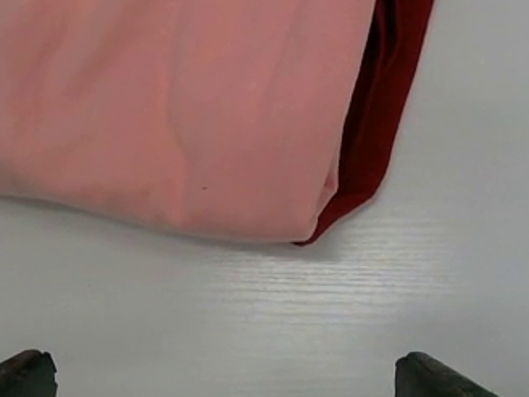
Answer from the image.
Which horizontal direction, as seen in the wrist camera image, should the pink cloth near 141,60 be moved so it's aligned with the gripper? right
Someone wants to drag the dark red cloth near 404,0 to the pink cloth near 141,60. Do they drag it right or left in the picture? left
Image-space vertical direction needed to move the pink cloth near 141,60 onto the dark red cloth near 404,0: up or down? up
